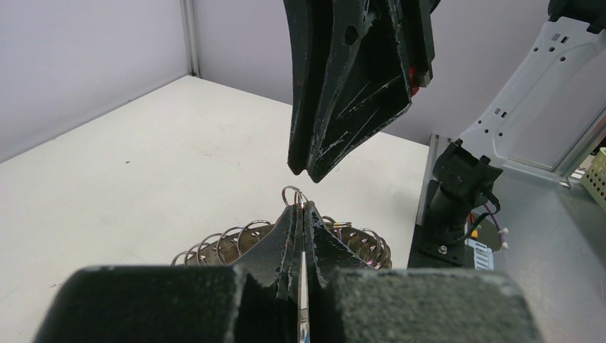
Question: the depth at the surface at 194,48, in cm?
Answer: approx. 87.5 centimeters

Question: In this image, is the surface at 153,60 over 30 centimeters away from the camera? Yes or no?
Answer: yes

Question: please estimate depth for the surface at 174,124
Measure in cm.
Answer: approx. 68.7 centimeters

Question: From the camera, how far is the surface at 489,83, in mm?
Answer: approx. 673 millimeters

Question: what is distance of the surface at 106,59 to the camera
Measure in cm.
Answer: approx. 65.1 centimeters

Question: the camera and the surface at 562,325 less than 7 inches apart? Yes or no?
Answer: no

